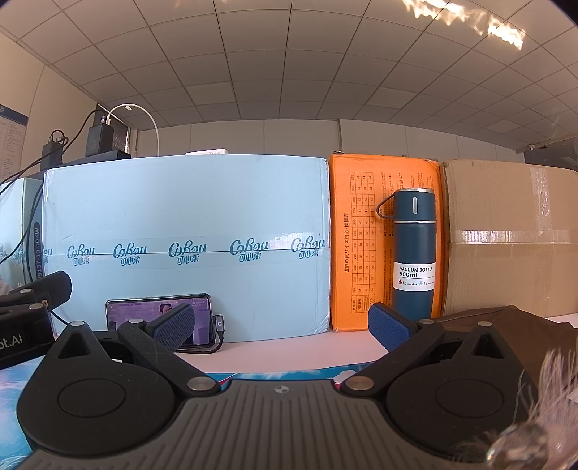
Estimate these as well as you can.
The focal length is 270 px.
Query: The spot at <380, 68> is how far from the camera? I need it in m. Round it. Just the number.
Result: 2.38
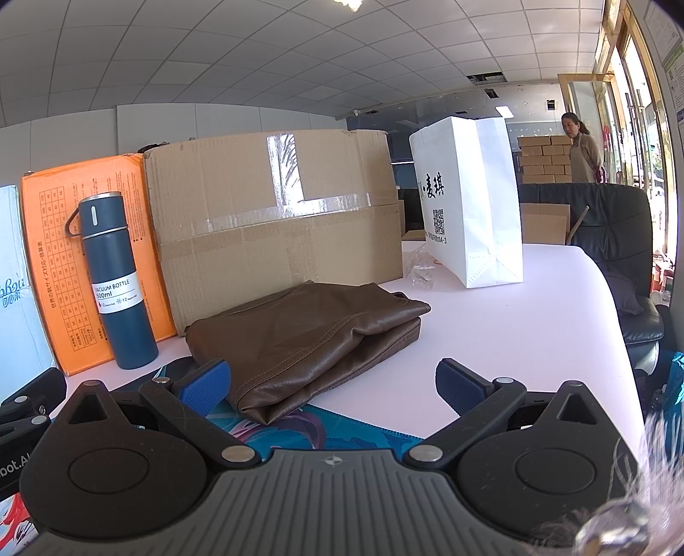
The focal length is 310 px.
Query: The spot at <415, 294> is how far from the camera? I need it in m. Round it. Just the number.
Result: 0.48
